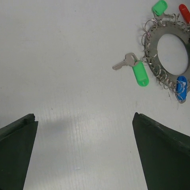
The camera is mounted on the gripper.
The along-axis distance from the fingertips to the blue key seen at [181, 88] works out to 0.135 m.
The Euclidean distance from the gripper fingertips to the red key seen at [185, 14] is 0.349 m.
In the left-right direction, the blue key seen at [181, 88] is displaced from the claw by 0.174 m to the right.
